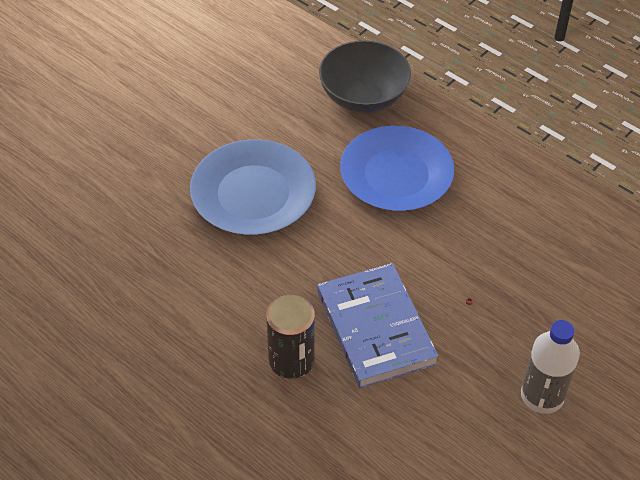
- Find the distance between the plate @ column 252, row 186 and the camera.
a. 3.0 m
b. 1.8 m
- b
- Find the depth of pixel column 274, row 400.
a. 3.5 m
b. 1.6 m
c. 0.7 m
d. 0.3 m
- b
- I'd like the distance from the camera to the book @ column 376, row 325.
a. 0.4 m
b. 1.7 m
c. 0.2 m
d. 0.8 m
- b
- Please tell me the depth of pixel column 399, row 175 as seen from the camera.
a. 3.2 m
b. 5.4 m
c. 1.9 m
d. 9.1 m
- c
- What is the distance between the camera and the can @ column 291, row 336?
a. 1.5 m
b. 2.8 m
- a
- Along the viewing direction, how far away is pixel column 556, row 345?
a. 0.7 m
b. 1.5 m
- b
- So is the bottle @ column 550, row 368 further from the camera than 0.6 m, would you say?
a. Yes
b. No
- a
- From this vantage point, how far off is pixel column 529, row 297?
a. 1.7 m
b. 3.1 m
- a
